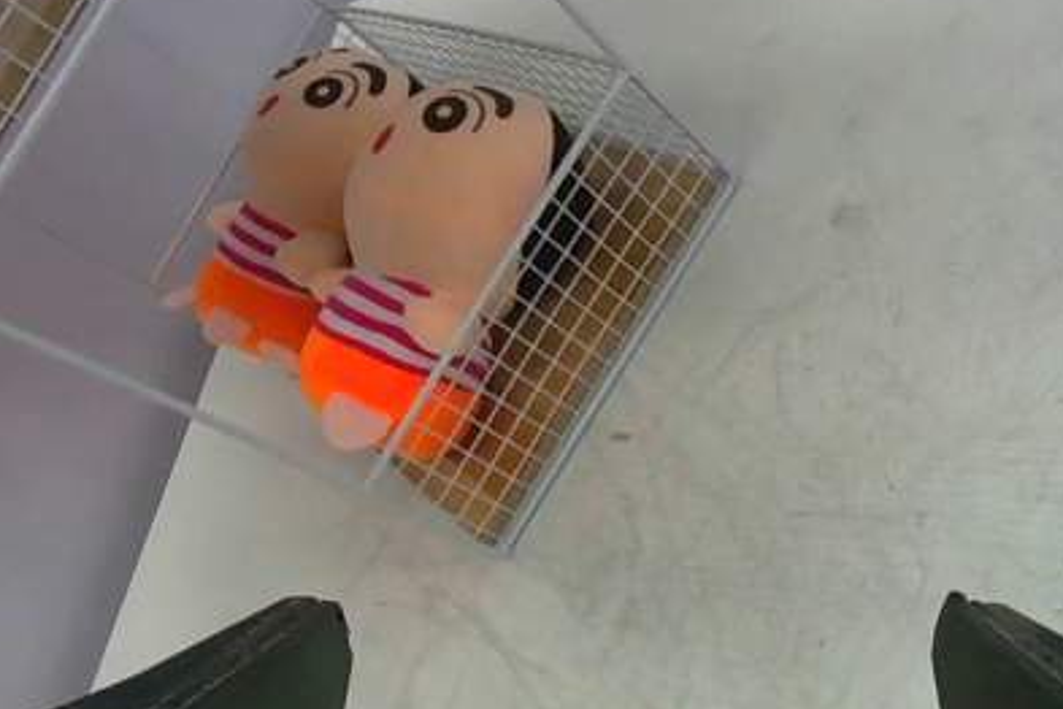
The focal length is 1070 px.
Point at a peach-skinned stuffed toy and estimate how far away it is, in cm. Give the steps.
Position in the image: (325, 106)
Endpoints: (230, 344), (359, 52)
Span in the image = sqrt((359 - 230)^2 + (344 - 52)^2) = 319 px
Real span: about 16.6 cm
Depth = focal length * real span / span in the image = 1070 * 16.6 / 319 = 55.7 cm
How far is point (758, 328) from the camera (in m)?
0.430
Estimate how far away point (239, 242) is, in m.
0.558
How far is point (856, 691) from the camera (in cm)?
34.8
